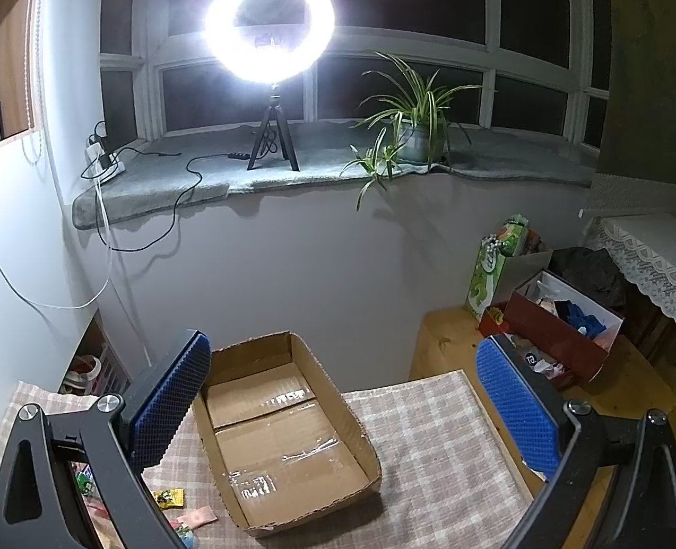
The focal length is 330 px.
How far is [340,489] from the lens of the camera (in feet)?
1.068

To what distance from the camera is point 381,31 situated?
1.129m

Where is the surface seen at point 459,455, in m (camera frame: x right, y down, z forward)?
(0.157, 0.243, 0.362)

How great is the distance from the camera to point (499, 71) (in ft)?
4.186

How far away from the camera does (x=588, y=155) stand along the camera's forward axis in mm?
1389

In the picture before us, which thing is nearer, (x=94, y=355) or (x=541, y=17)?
(x=94, y=355)

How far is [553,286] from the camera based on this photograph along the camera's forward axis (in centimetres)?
76.9

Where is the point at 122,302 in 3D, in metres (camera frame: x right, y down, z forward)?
(-0.596, 0.092, 0.765)

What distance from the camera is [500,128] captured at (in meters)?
1.476

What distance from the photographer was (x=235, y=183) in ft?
2.132

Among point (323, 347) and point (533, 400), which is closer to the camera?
point (533, 400)

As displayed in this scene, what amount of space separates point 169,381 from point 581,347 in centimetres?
81.6

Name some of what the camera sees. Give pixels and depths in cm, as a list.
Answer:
- cardboard box (286, 438): 38.6 cm

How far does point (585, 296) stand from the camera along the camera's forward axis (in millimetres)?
708

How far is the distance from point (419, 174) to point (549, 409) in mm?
719

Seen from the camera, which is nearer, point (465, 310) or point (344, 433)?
point (344, 433)

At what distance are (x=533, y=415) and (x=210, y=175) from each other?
29.80 inches

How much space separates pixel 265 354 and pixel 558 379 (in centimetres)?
68.0
